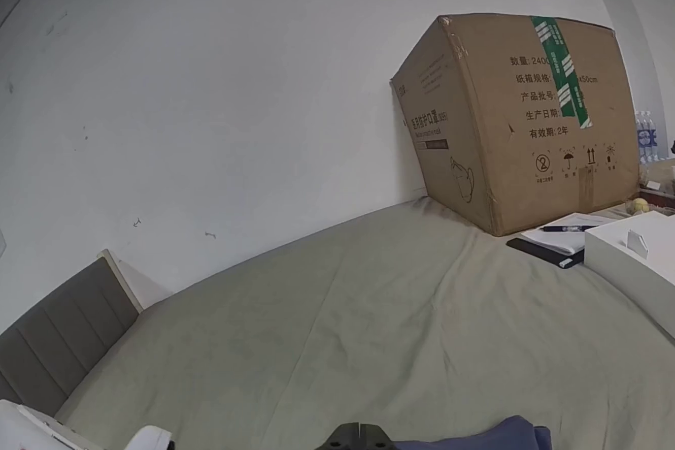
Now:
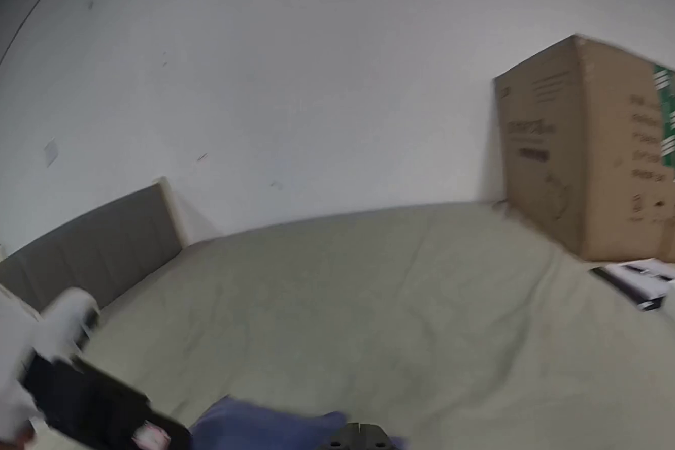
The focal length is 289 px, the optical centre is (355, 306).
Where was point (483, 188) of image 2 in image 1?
[404, 189]
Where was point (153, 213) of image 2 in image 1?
[102, 287]
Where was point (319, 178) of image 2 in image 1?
[246, 219]
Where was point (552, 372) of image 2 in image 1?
[460, 360]
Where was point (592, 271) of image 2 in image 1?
[508, 244]
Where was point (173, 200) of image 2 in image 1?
[119, 270]
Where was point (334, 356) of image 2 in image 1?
[259, 389]
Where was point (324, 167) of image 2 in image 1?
[248, 207]
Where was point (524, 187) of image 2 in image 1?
[437, 178]
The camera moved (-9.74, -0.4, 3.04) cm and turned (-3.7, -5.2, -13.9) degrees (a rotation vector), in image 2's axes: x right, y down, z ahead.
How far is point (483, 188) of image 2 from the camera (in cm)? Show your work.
Match in image 1: (404, 189)
Lens distortion: too large to triangulate
Estimated depth ≈ 101.2 cm
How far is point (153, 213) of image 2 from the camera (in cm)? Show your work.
Match in image 1: (102, 287)
Lens distortion: too large to triangulate
Estimated depth ≈ 107.1 cm
